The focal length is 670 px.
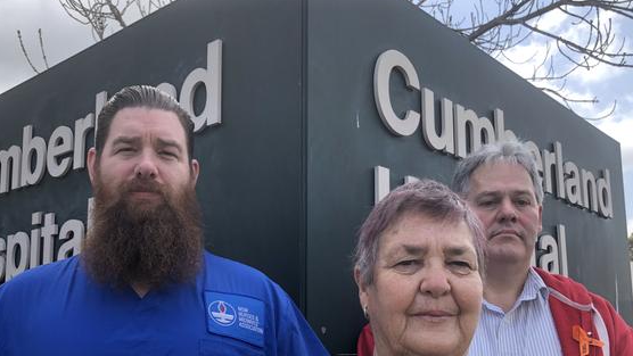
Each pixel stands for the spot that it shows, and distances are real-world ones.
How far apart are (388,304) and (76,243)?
3.13m

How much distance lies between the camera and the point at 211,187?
3546 millimetres

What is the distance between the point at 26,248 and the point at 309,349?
3242mm

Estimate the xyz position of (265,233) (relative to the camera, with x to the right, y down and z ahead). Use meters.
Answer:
(-0.24, 0.27, 3.18)

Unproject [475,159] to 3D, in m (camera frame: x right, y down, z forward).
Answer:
(0.64, -0.07, 2.71)

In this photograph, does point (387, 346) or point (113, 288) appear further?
point (113, 288)

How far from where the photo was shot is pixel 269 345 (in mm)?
2236

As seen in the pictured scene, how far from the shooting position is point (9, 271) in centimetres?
494

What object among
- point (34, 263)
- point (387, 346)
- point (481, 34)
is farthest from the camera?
point (481, 34)

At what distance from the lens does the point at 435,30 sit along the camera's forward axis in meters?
4.13

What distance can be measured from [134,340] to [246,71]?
1.75 meters

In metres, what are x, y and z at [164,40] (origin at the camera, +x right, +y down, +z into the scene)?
(-0.91, -0.82, 4.00)

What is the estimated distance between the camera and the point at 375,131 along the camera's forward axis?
346 cm

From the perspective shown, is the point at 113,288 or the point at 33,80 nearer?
the point at 113,288

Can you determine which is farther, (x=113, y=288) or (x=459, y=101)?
(x=459, y=101)

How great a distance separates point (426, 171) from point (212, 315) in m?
2.00

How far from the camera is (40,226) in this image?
4782 millimetres

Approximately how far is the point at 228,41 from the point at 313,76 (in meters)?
0.66

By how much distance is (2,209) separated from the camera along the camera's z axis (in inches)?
206

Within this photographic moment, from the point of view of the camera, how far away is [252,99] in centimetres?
336

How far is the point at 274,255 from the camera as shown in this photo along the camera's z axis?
3.11 metres

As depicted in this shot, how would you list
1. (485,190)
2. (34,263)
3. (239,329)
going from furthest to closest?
(34,263) > (485,190) > (239,329)

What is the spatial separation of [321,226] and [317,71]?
74 cm
